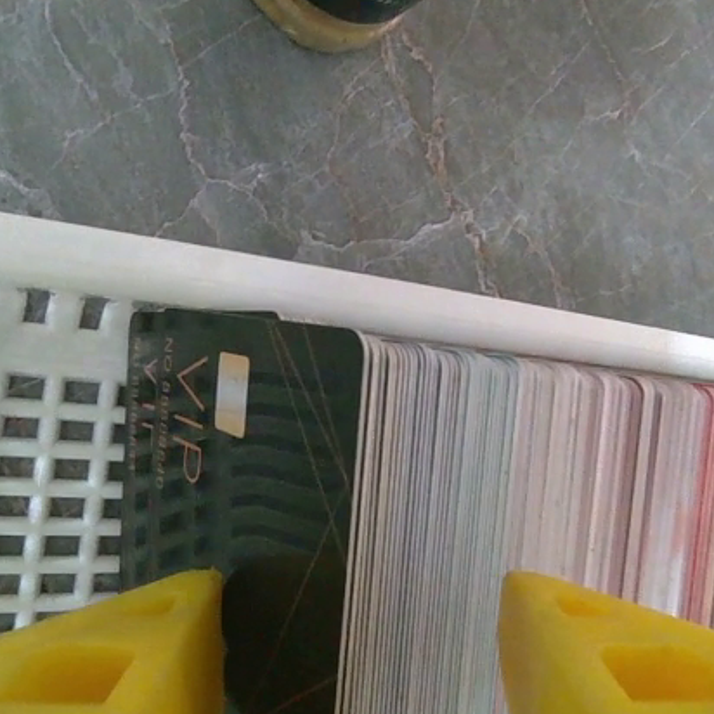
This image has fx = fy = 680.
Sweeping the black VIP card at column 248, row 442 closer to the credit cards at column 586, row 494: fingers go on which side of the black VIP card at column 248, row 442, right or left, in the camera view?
Left.
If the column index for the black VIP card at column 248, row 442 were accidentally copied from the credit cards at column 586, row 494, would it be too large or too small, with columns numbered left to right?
Too large.
